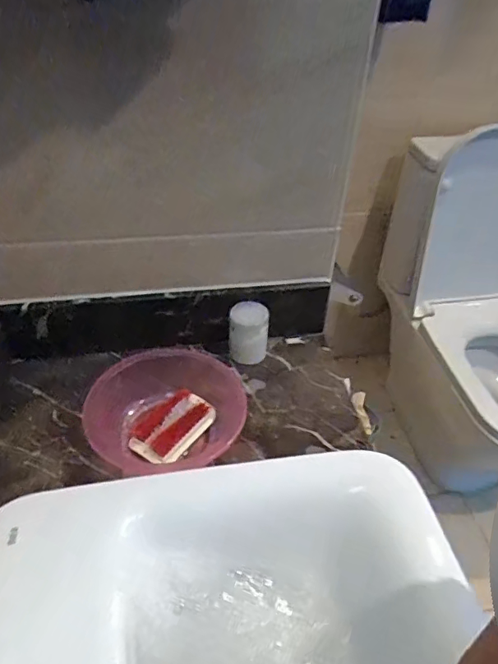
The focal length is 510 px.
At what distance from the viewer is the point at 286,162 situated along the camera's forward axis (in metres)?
0.628

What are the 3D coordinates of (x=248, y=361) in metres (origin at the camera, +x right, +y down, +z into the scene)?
(-0.001, 0.046, 0.796)

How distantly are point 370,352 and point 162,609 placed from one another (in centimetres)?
123.9

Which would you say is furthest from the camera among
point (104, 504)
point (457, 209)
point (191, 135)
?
point (457, 209)

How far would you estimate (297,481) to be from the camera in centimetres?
55.1

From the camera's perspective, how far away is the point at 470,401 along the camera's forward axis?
1079mm

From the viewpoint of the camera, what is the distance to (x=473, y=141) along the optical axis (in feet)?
3.228

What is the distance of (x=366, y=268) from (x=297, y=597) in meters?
1.061

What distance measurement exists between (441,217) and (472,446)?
61.2cm

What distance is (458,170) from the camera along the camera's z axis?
1060 mm

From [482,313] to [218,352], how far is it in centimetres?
75.5

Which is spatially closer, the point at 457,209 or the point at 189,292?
the point at 189,292

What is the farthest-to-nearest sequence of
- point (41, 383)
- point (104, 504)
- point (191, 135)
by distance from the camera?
point (41, 383)
point (191, 135)
point (104, 504)

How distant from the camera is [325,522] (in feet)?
1.745

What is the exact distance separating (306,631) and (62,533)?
0.246 meters

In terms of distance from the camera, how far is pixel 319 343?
0.845m

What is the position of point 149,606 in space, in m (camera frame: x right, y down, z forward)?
(-0.091, 0.249, 0.463)

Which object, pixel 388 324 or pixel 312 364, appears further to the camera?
pixel 388 324

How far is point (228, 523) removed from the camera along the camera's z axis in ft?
1.720

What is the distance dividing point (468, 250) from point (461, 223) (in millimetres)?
151

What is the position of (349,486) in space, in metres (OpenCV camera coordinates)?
(0.109, 0.166, 0.550)

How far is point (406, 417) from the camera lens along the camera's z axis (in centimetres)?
144.9

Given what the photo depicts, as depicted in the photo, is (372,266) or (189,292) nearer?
(189,292)
